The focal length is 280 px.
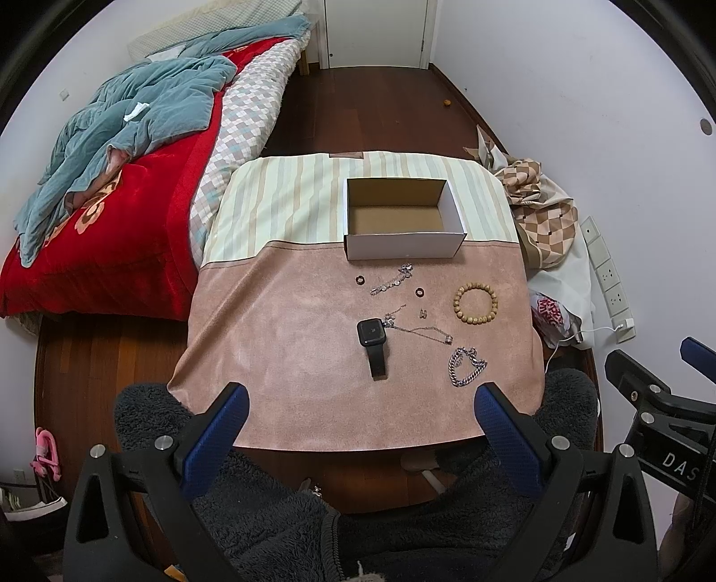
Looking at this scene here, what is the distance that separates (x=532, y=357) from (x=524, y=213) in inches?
26.58

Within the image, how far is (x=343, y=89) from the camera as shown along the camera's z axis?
148.5 centimetres

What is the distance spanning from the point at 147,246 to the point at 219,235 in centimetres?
18.0

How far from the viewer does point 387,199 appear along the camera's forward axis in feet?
1.532

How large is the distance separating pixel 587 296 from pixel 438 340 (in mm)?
690

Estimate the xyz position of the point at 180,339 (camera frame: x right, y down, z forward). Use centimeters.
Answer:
(-64.6, 12.8, 83.0)

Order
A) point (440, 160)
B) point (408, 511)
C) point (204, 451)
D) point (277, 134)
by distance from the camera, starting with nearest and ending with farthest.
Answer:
point (204, 451)
point (408, 511)
point (440, 160)
point (277, 134)

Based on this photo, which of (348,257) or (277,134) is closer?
(348,257)

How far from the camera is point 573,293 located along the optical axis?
2.215 ft

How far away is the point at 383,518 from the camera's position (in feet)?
1.046

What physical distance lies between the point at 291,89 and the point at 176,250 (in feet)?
5.932

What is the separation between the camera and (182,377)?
1.148 feet

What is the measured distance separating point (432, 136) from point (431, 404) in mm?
1416

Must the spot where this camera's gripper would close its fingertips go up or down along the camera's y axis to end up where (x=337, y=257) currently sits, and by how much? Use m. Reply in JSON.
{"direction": "up", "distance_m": 0.109}

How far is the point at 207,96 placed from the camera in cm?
54.9

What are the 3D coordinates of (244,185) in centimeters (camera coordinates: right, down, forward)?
(-23.9, -24.5, 49.4)

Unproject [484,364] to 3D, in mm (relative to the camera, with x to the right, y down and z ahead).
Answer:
(184, 89, 369)

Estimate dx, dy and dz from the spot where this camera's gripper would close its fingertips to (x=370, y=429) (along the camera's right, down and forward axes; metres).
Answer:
(0.014, 0.134, 0.211)

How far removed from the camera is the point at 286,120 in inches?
51.96

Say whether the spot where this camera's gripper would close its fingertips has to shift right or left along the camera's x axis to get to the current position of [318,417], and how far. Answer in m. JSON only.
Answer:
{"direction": "left", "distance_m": 0.056}

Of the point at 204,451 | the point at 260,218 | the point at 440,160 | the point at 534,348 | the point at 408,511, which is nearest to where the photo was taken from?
the point at 204,451

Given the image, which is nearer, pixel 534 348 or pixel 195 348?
pixel 195 348

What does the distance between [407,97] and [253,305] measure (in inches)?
70.69

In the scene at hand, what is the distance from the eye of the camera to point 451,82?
4.806 feet

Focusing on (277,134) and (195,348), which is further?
(277,134)

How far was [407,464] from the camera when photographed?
0.642m

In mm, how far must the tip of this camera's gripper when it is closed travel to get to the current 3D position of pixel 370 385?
246
